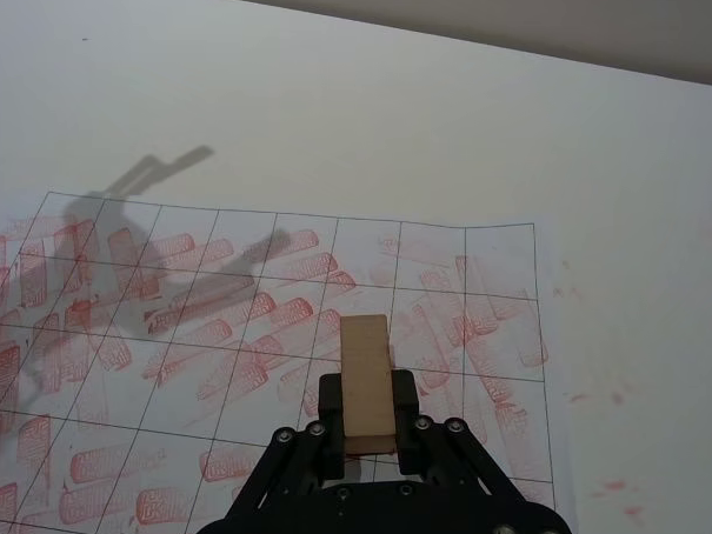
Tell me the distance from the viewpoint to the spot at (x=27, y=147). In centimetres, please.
28.5 cm

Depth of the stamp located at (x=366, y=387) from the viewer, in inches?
6.4 in

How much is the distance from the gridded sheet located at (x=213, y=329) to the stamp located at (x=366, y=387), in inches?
3.3 in

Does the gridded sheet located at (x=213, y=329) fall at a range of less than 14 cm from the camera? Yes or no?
No

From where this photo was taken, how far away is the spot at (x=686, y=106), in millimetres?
273 mm

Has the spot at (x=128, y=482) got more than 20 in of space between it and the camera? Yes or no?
No

